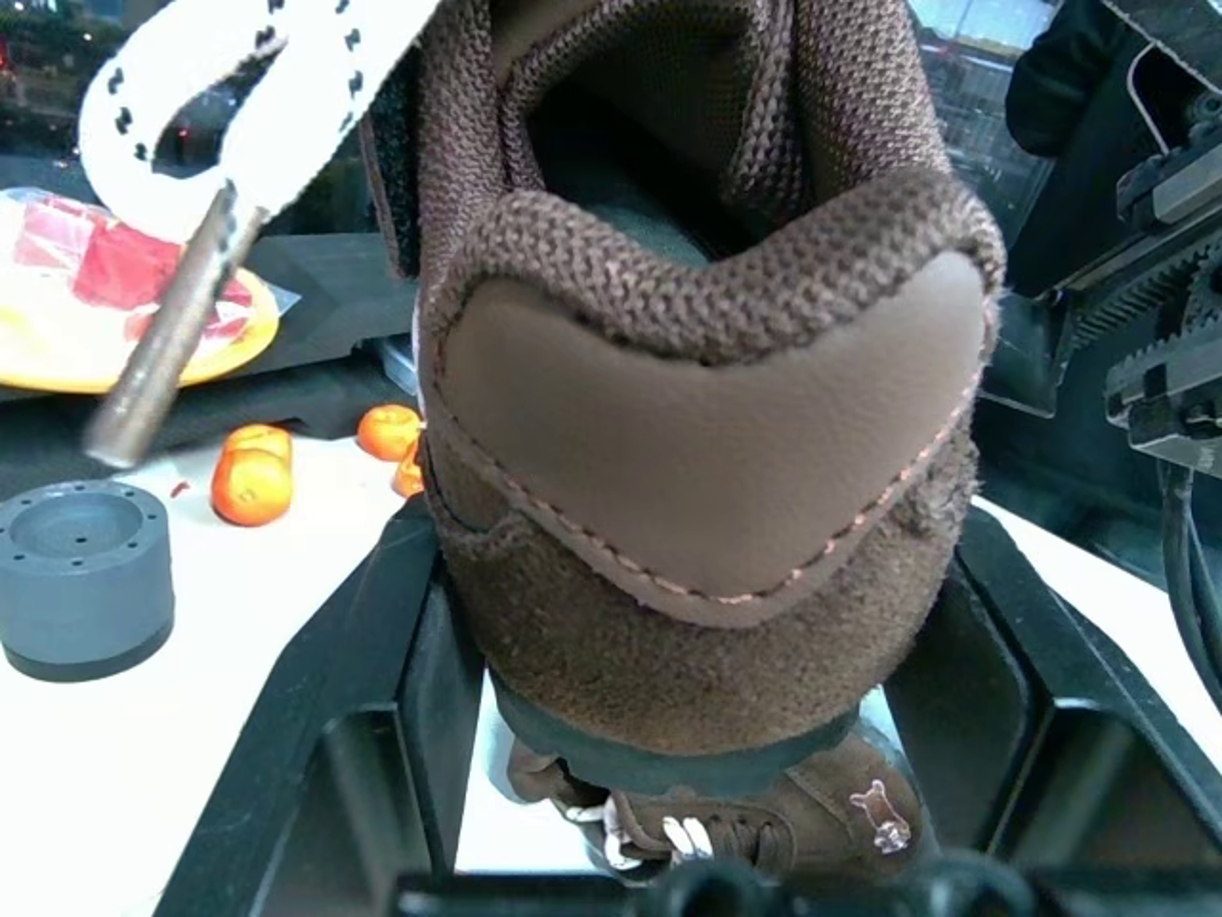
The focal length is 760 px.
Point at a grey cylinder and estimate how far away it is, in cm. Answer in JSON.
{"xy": [86, 574], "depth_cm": 29.5}
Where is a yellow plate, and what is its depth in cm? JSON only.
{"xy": [115, 308], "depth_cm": 38.9}
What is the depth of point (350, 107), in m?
0.065
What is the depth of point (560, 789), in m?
0.299
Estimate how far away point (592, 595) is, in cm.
6.2
